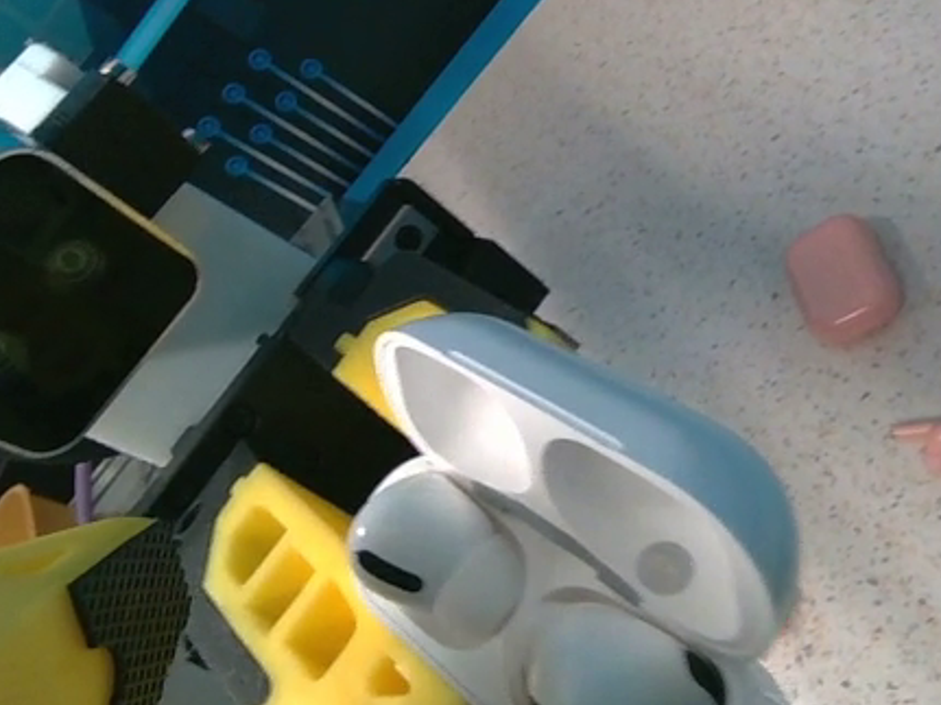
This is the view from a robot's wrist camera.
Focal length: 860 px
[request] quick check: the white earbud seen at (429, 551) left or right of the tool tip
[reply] Left
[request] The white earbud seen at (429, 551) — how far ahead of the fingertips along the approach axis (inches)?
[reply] 0.3 in
